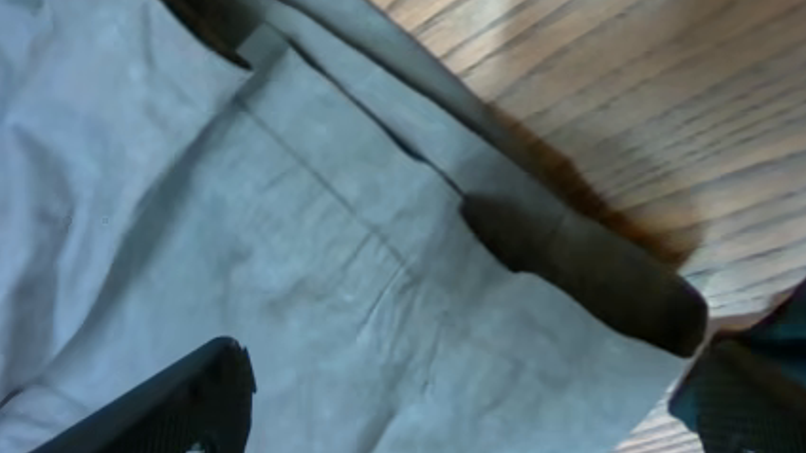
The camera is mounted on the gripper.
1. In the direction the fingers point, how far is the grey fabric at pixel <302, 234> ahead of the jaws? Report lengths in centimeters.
11.5 cm
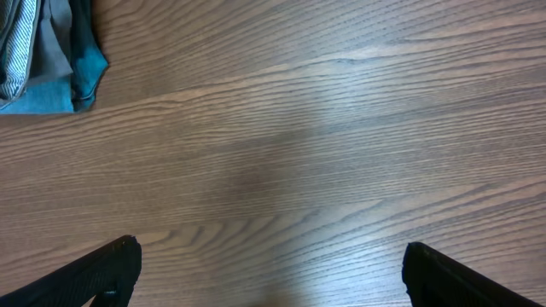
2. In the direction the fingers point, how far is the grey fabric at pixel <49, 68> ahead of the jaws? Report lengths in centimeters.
19.7 cm
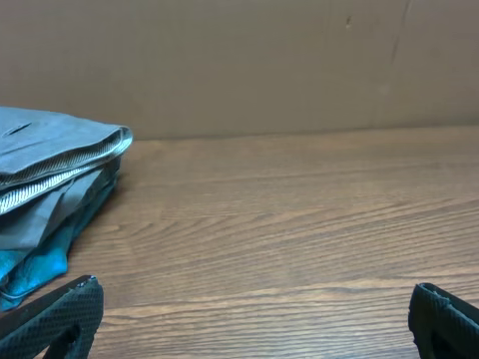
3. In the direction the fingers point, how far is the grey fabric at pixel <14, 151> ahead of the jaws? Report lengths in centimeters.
20.7 cm
